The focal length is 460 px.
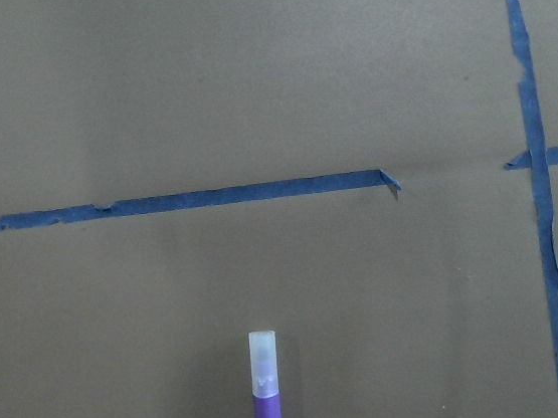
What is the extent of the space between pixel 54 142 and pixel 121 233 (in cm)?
7.6

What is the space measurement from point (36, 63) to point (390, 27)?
232mm

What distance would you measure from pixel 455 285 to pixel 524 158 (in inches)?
3.34

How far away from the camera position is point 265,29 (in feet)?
0.962

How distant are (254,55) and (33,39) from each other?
15.1 centimetres

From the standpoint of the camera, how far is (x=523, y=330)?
26.6cm

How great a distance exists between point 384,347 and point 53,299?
0.694ft

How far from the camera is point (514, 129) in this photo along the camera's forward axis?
27.2 centimetres

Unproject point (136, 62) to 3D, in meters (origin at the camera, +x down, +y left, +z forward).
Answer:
(-0.095, 0.093, 0.303)

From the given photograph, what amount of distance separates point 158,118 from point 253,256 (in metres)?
0.108

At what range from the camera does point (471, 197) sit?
273 mm

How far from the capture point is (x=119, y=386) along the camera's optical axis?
0.294m

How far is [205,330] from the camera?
0.289 m

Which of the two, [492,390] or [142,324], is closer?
[492,390]

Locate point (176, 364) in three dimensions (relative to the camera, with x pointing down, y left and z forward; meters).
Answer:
(0.097, 0.064, 0.290)

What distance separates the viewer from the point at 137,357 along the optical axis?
29.4 centimetres

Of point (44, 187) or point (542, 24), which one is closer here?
point (542, 24)

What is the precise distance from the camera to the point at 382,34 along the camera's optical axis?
0.932 ft

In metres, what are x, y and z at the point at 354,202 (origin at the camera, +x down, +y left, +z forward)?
(-0.004, -0.046, 0.281)

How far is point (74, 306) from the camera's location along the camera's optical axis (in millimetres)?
300

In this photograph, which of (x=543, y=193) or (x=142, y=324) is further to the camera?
(x=142, y=324)
